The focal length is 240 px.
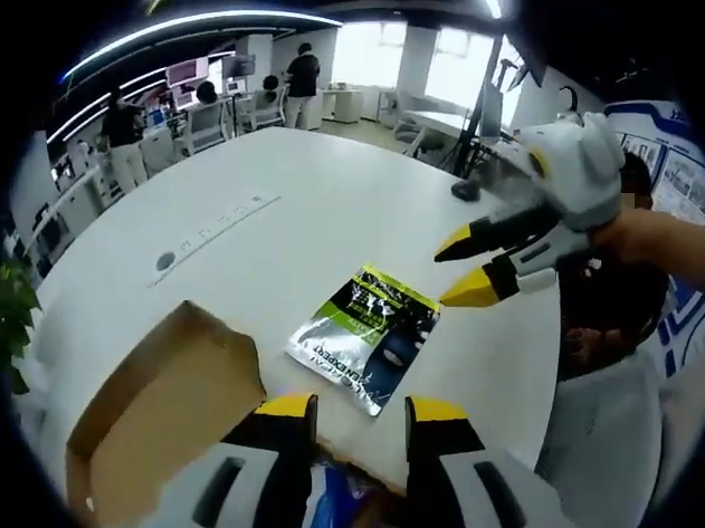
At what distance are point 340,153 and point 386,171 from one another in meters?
0.166

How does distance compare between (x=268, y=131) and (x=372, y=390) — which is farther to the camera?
(x=268, y=131)

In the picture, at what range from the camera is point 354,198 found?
1.486ft

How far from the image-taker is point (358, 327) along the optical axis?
0.251 m

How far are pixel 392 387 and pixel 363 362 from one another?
40 mm

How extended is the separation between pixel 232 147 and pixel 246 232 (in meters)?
0.562

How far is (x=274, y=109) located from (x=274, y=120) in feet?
0.461

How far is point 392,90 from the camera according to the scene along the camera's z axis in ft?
10.881

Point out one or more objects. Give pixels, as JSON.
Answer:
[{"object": "box", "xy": [329, 493]}]

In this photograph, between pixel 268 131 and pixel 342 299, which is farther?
pixel 268 131

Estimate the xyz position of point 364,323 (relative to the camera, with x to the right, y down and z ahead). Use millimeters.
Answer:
(14, 66, 256)

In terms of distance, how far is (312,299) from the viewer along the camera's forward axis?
0.278 m

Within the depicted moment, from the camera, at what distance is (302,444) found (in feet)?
0.190

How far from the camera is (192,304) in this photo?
0.199 metres

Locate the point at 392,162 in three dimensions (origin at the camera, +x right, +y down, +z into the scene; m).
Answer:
(0.112, -0.295, 0.629)

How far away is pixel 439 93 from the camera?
117.20 inches

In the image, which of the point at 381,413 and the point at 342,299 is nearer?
the point at 381,413

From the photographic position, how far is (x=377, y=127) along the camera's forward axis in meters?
3.711
